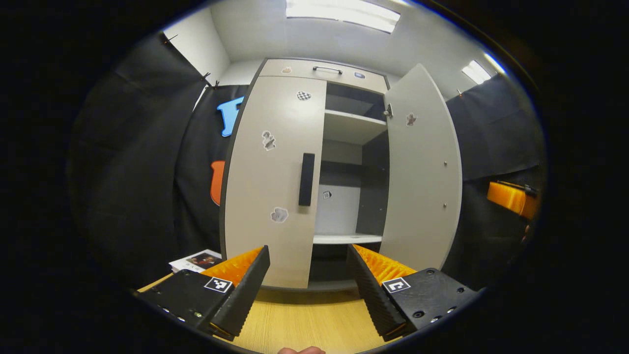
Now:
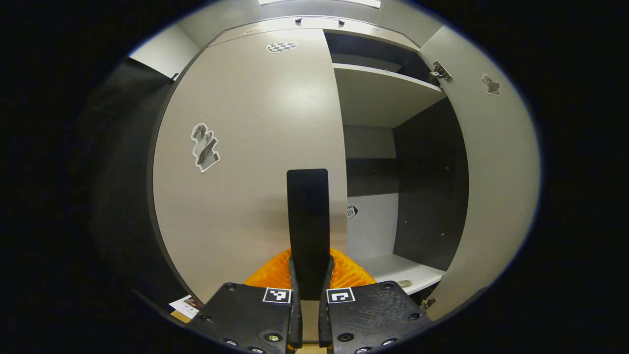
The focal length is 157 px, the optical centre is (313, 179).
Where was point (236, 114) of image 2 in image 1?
[284, 132]
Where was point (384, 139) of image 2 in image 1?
[357, 152]
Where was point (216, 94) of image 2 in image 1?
[274, 119]
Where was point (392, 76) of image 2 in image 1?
[356, 118]
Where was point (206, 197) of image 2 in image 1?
[267, 161]
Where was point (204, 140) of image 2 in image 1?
[268, 138]
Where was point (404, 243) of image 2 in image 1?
[362, 221]
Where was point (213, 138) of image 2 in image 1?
[273, 138]
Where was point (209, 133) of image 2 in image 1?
[271, 136]
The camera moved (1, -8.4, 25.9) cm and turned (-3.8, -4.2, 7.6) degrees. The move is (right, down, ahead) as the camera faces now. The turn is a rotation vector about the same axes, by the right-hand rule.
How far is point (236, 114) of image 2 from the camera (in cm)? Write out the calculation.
Same point in image 1: (284, 132)
Lens distortion: too large to triangulate
Depth ≈ 13.5 cm
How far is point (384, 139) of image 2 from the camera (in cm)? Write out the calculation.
Same point in image 1: (357, 152)
Lens distortion: too large to triangulate
Depth ≈ 42.9 cm
